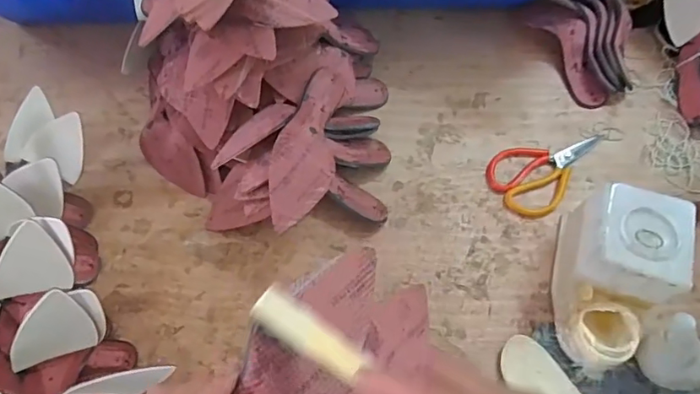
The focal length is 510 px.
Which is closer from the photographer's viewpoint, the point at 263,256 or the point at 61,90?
the point at 263,256

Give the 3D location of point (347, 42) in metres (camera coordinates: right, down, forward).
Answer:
(-0.006, -0.237, 0.783)

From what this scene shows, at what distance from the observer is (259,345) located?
33.7 cm

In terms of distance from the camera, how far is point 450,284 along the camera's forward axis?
717 mm

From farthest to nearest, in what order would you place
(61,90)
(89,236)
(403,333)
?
(61,90), (89,236), (403,333)

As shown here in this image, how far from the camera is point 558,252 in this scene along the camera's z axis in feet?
2.42

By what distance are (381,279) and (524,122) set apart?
355mm

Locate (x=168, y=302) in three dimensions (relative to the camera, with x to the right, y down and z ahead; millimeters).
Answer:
(-249, 144, 678)

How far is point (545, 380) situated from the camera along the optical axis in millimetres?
651

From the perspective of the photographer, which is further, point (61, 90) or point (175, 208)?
point (61, 90)

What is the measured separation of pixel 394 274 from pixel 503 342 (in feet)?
0.52

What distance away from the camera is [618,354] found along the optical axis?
0.65 metres

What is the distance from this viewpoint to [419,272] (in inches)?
28.42

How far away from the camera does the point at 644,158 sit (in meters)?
0.82

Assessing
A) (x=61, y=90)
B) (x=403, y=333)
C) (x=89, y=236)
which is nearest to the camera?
(x=403, y=333)

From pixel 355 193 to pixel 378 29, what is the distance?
0.34 meters

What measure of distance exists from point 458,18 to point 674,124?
1.240ft

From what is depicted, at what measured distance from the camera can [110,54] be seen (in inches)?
32.74

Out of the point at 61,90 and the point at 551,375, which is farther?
the point at 61,90

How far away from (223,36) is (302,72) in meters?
0.13

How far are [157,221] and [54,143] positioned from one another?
17.5 cm

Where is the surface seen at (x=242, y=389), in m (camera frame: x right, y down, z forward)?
(-0.073, 0.128, 0.339)

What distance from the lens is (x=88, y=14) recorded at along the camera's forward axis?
75.6 centimetres
